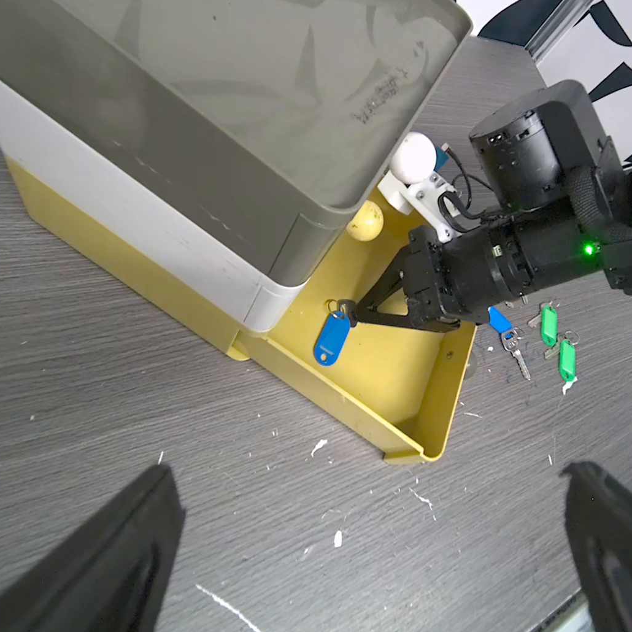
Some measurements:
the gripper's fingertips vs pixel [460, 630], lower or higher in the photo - higher
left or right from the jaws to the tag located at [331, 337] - left
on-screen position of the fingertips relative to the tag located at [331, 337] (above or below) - below
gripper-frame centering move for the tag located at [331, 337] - 30 millimeters left, then 137 millimeters down
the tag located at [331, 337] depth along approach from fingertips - 232 millimeters
